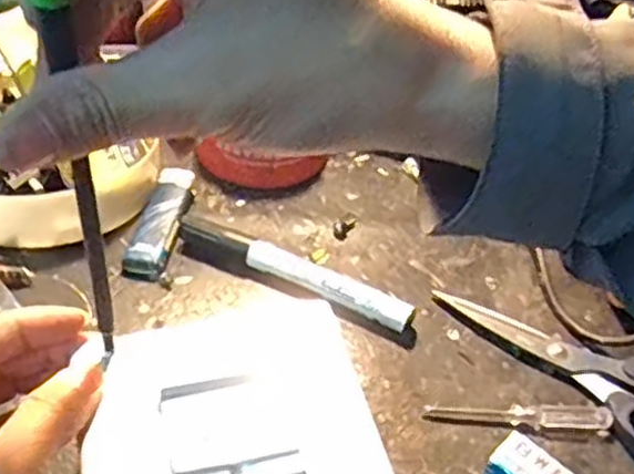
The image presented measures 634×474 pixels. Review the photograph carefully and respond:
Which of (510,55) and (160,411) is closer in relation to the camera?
(510,55)

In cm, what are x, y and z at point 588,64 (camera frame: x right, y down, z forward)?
(7.4, -4.7, 21.6)

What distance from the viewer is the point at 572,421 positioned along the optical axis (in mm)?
380

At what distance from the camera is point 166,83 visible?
0.659 ft

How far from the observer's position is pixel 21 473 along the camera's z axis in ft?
0.773

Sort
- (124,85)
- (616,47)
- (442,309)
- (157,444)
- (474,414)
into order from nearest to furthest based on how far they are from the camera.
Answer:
1. (124,85)
2. (616,47)
3. (157,444)
4. (474,414)
5. (442,309)

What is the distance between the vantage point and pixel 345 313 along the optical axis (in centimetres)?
41.6

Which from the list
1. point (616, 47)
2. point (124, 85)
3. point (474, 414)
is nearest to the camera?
point (124, 85)

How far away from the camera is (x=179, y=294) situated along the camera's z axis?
0.422 m

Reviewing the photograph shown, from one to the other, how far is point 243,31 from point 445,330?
26.0 centimetres

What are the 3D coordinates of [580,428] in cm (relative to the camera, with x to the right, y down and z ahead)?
(12.9, 9.4, 37.9)

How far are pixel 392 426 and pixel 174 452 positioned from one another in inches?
5.35

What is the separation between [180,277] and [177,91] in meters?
0.243

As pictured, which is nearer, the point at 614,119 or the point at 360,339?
the point at 614,119

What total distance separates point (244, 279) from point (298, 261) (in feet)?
0.105

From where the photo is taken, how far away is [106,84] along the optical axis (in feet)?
0.667

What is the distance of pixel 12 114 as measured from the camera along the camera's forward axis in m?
0.196

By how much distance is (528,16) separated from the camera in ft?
0.718

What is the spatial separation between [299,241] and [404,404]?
0.125 m

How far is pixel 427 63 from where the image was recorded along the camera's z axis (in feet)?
0.688

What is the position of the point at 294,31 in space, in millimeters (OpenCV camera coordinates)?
(-6, -52, 200)

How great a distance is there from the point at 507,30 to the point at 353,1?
4.6 cm

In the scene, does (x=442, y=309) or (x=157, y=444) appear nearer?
(x=157, y=444)
